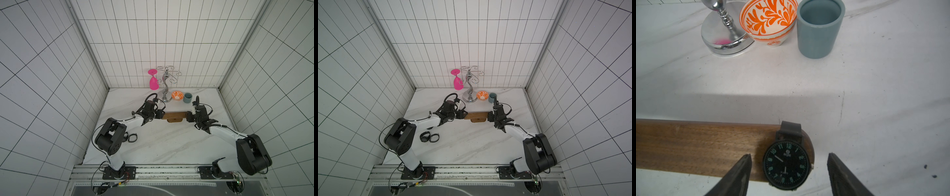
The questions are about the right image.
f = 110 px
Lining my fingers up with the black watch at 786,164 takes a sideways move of 2 mm left.
